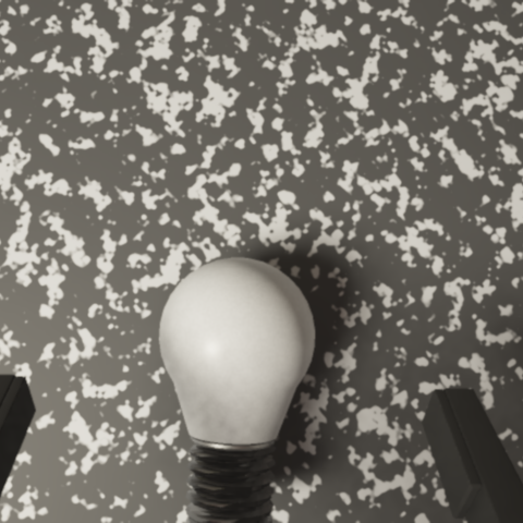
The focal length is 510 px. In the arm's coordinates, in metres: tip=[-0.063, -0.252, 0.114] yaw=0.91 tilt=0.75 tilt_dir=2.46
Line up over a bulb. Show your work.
Bulb: at (234, 379)
Spot straight below the gripper: (229, 387)
Error right in the image ≈ 0.001 m
Error up in the image ≈ 0.002 m
Image right, in the arm's axes = (cos(yaw), sin(yaw)) = (cos(0.91), sin(0.91)) = (0.614, 0.790)
Image up, in the arm's axes = (-sin(yaw), cos(yaw)) = (-0.790, 0.614)
Move = error right × image right + error up × image up = 0.001 × (0.614, 0.790) + 0.002 × (-0.790, 0.614) = (-0.001, 0.002) m
New position = tip + move = (-0.063, -0.252) + (-0.001, 0.002) = (-0.064, -0.250) m
Length of the move = √((-0.001)² + 0.002²) = 0.002 m
Lined up to begin with (within 0.02 m)? 0.002 < 0.02, so yes
